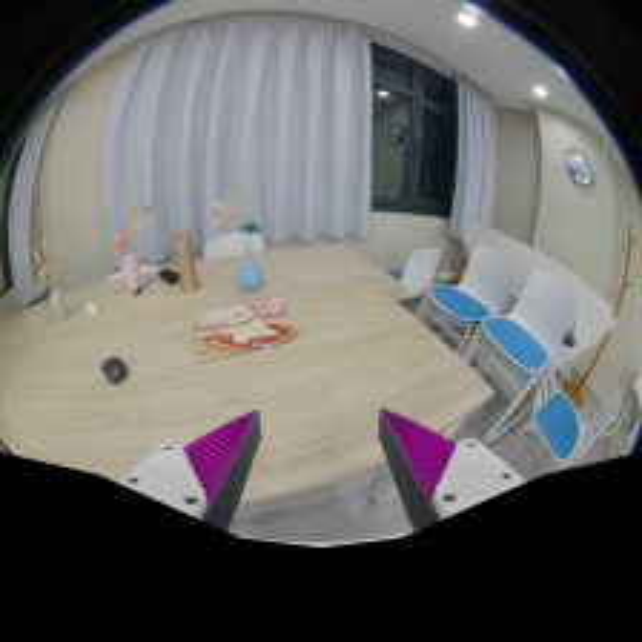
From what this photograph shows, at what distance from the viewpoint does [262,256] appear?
1047mm

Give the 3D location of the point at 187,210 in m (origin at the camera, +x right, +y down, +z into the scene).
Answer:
(-0.709, -0.580, 1.102)

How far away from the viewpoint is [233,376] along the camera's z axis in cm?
47.7

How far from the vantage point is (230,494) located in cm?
8.3

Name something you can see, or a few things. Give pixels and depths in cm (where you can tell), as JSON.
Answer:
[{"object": "flat reddish-and-cream clutter", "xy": [247, 331], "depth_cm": 60.3}, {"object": "desk", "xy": [316, 359], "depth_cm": 54.0}, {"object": "mouse", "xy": [116, 371], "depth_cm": 39.7}, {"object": "dark window", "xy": [411, 130]}]

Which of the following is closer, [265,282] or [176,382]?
[176,382]

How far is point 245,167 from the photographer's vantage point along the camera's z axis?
1153mm

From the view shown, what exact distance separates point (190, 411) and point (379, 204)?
1.77 m

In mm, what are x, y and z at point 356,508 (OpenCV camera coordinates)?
(155, 826, 856)

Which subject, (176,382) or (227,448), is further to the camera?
(176,382)

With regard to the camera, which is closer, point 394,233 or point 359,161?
point 359,161

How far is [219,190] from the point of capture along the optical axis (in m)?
1.19

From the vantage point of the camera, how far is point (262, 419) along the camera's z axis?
0.40 meters

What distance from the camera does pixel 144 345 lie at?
52.1cm

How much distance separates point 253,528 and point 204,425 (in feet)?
2.58

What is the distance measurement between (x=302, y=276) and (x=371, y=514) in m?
1.05

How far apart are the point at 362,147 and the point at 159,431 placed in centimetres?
169.9

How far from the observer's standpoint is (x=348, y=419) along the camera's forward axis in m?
0.41
